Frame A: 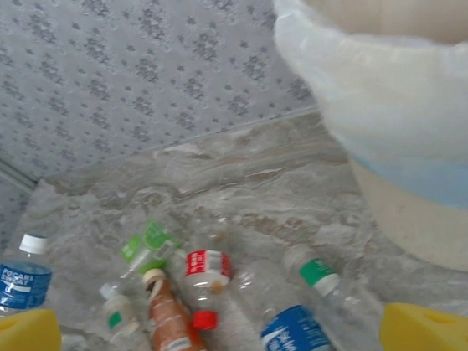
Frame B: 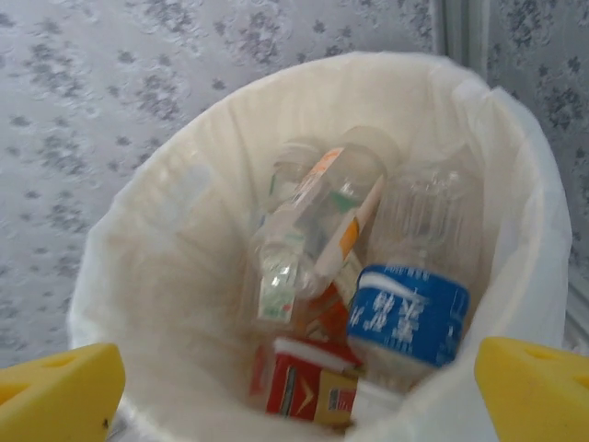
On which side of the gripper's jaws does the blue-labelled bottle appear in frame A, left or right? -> Left
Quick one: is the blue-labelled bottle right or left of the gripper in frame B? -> Right
